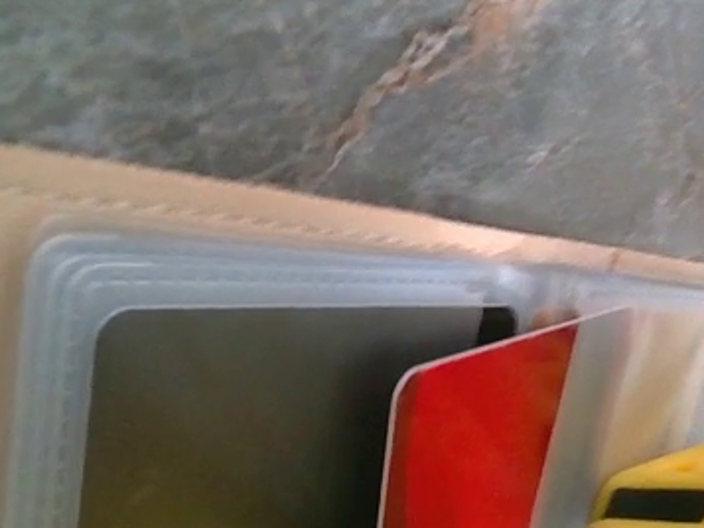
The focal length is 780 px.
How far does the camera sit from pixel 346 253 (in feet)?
0.282

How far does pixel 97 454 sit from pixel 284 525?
2.4 centimetres

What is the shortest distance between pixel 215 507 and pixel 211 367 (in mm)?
15

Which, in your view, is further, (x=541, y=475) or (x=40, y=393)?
(x=541, y=475)

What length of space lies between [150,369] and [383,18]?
0.140 feet

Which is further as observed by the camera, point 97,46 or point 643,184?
point 643,184

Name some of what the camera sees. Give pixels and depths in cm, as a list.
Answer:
- red card (470, 471): 9.4 cm

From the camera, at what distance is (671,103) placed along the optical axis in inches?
4.78

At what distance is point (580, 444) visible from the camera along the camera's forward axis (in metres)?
0.117

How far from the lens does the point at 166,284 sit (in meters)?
0.072

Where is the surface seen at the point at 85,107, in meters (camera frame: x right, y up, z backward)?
(-0.022, 0.013, -0.066)

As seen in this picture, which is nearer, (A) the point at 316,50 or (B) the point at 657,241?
(A) the point at 316,50

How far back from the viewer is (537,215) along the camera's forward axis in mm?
107

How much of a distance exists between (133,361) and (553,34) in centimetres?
6.6

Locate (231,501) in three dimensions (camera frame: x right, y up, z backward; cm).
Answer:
(-1.2, -2.5, -7.9)

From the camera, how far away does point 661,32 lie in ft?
0.377

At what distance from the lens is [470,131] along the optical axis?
0.311 feet

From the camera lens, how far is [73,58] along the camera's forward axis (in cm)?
6.5
